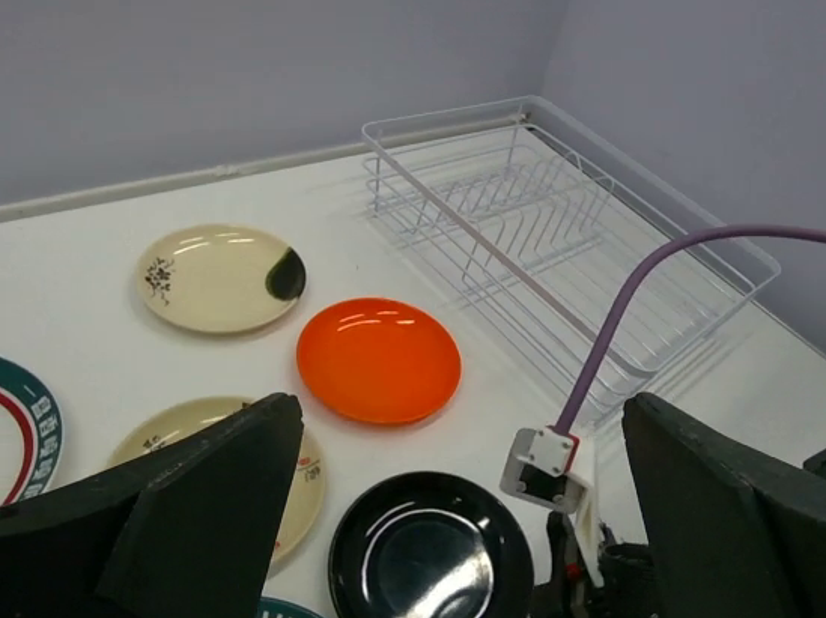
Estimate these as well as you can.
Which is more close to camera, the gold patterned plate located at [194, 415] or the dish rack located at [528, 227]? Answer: The gold patterned plate.
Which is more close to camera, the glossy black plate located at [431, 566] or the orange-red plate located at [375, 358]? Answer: The glossy black plate.
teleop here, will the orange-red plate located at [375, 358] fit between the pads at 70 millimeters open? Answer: no
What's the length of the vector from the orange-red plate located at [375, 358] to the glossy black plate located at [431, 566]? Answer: Straight line: 0.199 meters.
